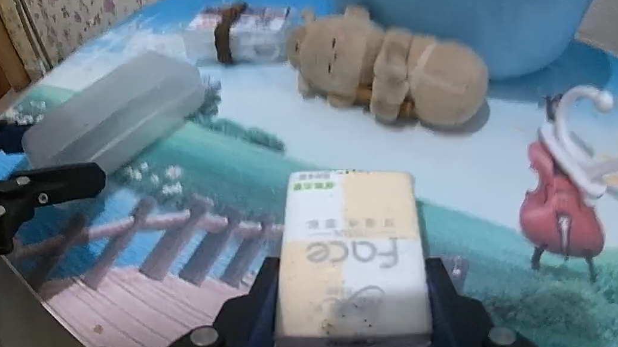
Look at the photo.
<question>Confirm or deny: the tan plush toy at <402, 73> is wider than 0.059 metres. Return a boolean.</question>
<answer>false</answer>
